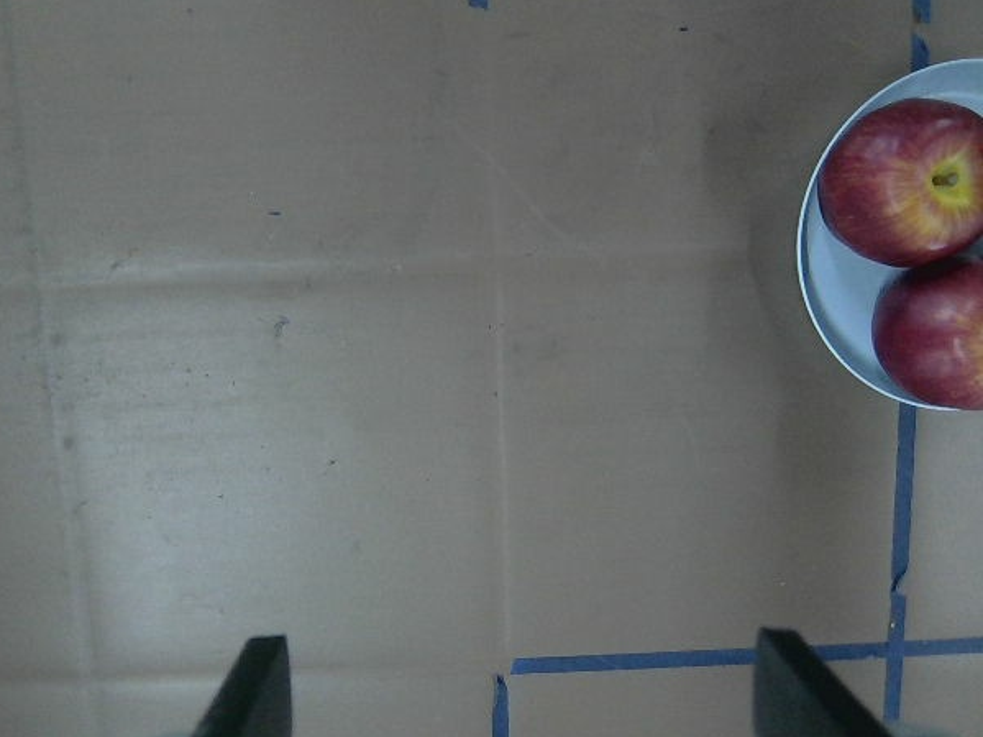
> Side offset from my fingertips to the apple at (901, 179)?
Best guess: 0.189m right.
> lateral offset of the plate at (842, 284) from the gripper fingers?
About 0.194m right.
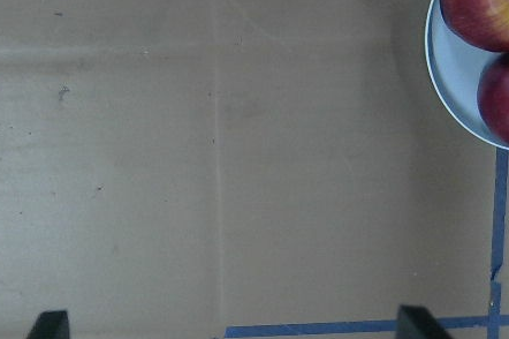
> Side offset from my fingertips to the plate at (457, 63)?
Best guess: 0.194m right.
